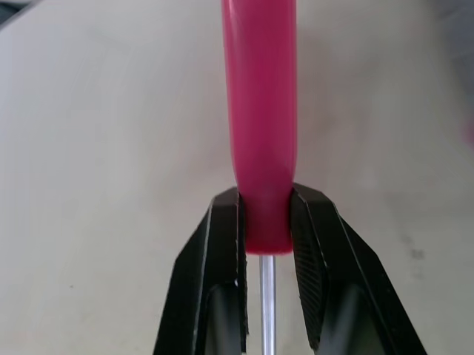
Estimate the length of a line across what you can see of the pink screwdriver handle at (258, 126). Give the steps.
Physical size ~ 1.9 cm
Edges: (230, 127), (296, 126)
Size in pixels = sqrt((296 - 230)**2 + (127 - 126)**2) = 66 px
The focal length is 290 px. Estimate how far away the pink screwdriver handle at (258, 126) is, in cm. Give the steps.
Depth = focal length * physical size / size in pixels = 290 * 1.9 / 66 = 8.3 cm
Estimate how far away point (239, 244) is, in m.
0.07
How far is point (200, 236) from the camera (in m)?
0.07
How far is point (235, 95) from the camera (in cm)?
8.1
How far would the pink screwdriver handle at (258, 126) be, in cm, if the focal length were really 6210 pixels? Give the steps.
Depth = focal length * physical size / size in pixels = 6210 * 1.9 / 66 = 178.8 cm
